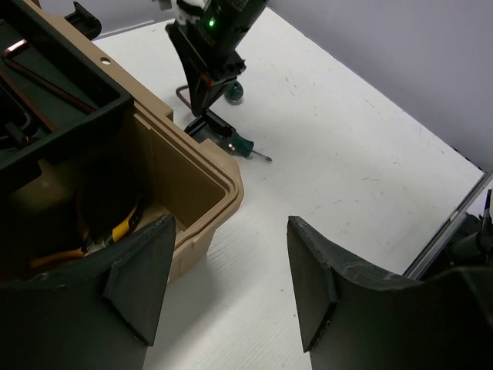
direction to move the tan toolbox at pixel (190, 180) to reach the black tray at pixel (50, 55), left or right: left
Toward the black tray at pixel (50, 55), the tan toolbox at pixel (190, 180) must move in the image in this vertical direction: up.
